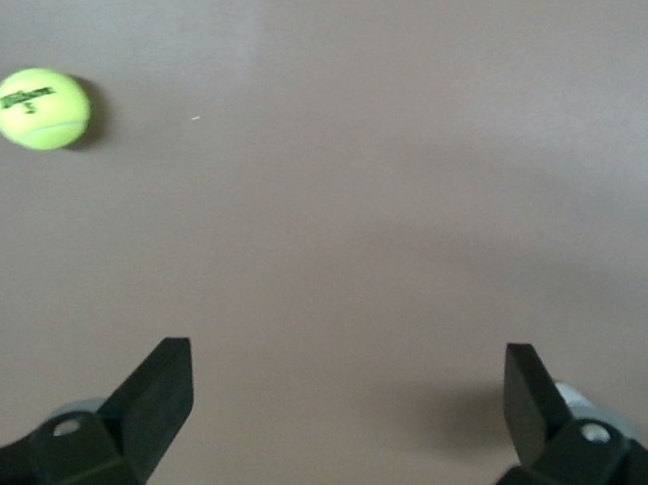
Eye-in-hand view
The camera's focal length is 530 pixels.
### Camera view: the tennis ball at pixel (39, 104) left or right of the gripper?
Left.

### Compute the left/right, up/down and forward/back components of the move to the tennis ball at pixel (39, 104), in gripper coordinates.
26.9 cm to the left, 9.3 cm up, 27.1 cm forward.

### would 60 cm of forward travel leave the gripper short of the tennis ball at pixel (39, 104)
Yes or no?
No

